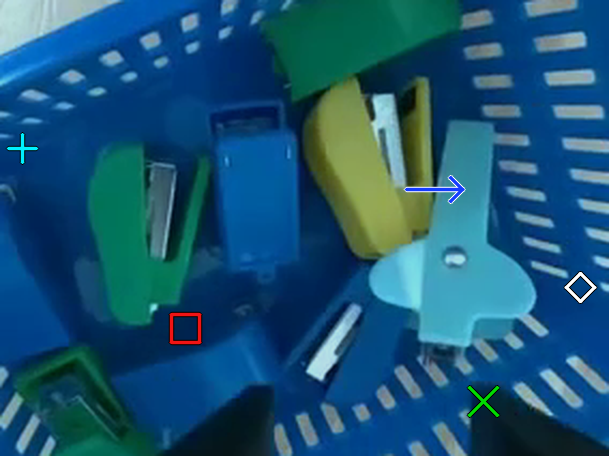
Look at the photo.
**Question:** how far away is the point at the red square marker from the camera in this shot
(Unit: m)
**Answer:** around 0.170m

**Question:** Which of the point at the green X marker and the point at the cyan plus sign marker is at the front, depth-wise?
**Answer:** the point at the green X marker

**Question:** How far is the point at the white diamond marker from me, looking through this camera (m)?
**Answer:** around 0.160m

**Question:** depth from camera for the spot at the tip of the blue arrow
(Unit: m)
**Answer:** around 0.149m

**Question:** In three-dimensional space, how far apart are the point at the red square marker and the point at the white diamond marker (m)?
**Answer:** around 0.095m

